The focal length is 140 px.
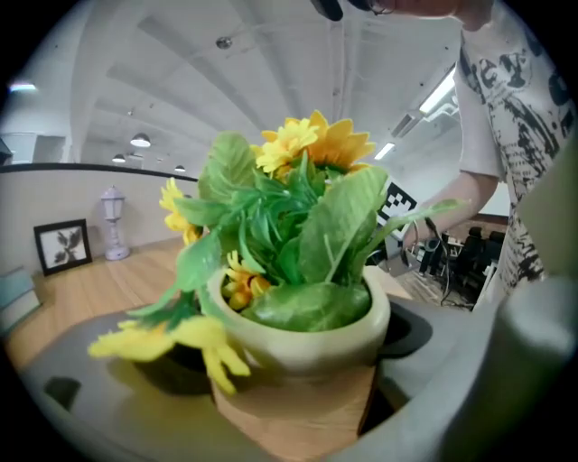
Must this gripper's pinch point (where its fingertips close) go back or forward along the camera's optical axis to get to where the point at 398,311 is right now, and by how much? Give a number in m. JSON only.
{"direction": "back", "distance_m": 0.052}

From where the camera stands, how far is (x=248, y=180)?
0.100 metres

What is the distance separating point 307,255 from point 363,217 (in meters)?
0.041

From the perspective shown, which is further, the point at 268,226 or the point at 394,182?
the point at 394,182

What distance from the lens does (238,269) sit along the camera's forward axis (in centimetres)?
9.1

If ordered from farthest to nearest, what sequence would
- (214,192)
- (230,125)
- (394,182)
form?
(230,125), (394,182), (214,192)

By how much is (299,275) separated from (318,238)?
0.026m

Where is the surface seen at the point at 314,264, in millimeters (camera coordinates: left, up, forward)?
(-15, -22, 80)

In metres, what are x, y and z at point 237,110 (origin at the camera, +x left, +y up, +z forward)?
(1.508, 3.465, 3.075)

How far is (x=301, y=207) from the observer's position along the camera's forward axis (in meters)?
0.094

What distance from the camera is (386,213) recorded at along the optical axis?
0.163 meters

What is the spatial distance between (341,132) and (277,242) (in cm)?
10.6

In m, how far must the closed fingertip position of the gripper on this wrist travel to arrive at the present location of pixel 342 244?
0.059

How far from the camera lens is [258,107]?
3017 millimetres

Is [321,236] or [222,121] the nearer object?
[321,236]

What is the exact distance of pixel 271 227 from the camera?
92mm

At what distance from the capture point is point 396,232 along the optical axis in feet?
0.530

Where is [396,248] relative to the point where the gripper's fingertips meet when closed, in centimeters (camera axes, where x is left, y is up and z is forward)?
(-14.9, 2.4, 5.9)

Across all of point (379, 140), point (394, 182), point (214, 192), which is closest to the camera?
point (214, 192)

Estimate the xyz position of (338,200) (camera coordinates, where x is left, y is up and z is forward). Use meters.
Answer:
(-0.029, 0.017, 0.077)

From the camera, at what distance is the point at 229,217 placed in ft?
0.295

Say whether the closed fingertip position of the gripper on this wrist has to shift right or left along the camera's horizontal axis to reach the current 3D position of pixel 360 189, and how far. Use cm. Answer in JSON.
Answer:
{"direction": "right", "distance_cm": 3.5}

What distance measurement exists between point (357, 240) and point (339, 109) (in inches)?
158.00

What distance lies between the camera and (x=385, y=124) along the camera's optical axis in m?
2.628

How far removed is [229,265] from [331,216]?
0.252 ft

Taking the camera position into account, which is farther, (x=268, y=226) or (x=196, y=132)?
(x=196, y=132)

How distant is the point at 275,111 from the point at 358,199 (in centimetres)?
457.3
